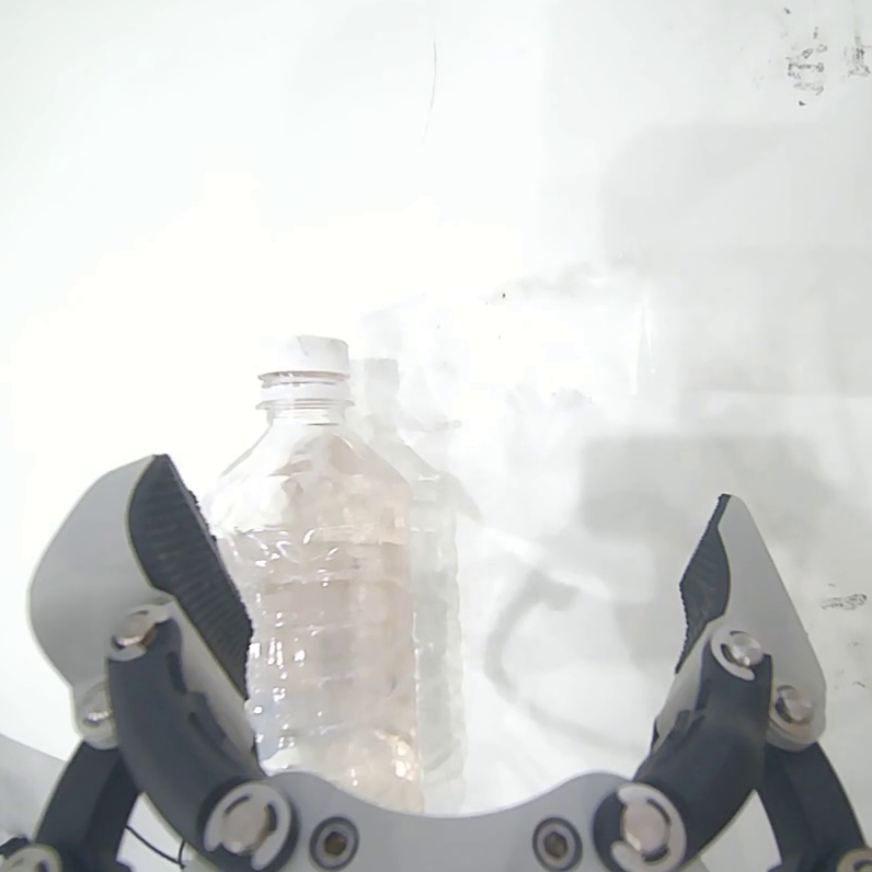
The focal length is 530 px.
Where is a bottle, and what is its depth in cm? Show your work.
Location: (433, 560)
Opposite edges: (391, 359), (463, 767)
Span in pixels = √((463 − 391)² + (767 − 359)²) = 414 px
Real span ≈ 16.3 cm
Depth = focal length × real span ÷ span in pixels = 530 × 16.3 ÷ 414 = 20.9 cm
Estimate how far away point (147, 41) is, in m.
0.21
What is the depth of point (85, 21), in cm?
22.2
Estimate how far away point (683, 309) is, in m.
0.17
